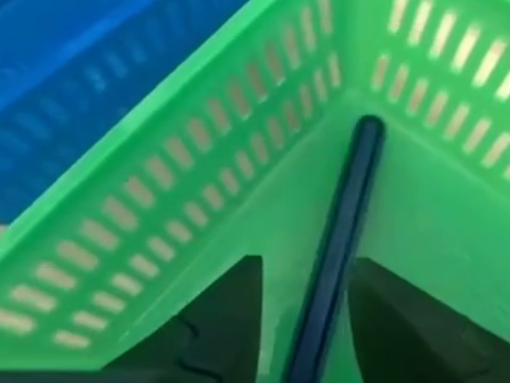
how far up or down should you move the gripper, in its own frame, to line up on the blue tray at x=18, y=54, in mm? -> The TCP, moving up or down in gripper coordinates to center on the blue tray at x=18, y=54, needs to go 40 mm up.
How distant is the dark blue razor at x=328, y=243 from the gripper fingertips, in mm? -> The fingertips are 33 mm from the dark blue razor at x=328, y=243.
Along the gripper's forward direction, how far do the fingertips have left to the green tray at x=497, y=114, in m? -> I'd say 0.037 m.
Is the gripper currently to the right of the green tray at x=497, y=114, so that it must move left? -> nope
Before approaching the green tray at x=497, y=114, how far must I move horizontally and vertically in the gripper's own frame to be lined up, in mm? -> The in-plane displacement from the gripper axis to the green tray at x=497, y=114 amounts to 53 mm right and 29 mm up.
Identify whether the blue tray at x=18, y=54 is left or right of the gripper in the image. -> Pretty sure it's left.
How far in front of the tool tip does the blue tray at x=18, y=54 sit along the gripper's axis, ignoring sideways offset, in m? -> Estimated 0.102 m.
